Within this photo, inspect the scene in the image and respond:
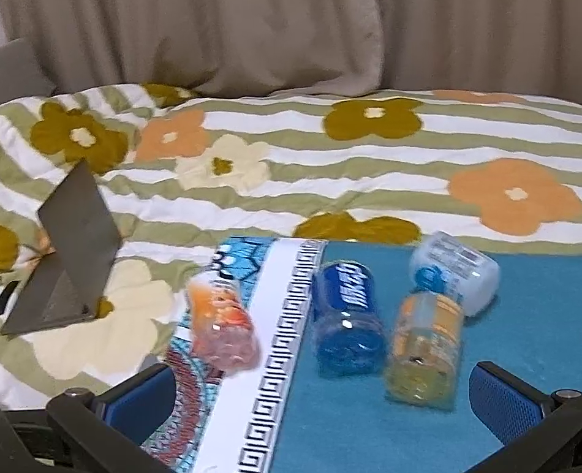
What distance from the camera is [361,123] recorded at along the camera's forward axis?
1.157 metres

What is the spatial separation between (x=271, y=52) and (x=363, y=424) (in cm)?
131.8

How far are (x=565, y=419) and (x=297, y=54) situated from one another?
1463 millimetres

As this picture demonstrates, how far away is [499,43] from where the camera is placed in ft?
4.271

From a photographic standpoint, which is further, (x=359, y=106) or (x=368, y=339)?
(x=359, y=106)

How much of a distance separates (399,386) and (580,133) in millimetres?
1080

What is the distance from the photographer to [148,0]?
4.440 feet

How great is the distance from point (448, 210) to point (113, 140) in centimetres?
95.3

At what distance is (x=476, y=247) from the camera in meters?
0.770

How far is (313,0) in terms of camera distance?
1259 millimetres

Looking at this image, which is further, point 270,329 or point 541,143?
point 541,143

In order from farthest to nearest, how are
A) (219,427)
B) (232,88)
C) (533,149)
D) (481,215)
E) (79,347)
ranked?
(232,88)
(533,149)
(481,215)
(79,347)
(219,427)

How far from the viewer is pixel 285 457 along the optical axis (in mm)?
333

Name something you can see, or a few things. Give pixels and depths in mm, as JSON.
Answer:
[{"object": "blue bottle", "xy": [347, 319], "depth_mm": 362}, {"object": "whitish bottle", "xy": [454, 270], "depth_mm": 402}, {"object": "orange bottle", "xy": [222, 325], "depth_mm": 381}, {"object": "yellow bottle", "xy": [424, 347], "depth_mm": 333}, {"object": "grey folded stand", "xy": [71, 261], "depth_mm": 695}]

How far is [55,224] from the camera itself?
67.0cm

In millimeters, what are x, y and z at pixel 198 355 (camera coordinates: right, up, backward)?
(-83, -103, -389)

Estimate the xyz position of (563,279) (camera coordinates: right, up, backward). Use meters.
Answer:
(0.300, -0.045, -0.439)

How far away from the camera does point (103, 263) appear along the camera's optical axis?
82.5 cm
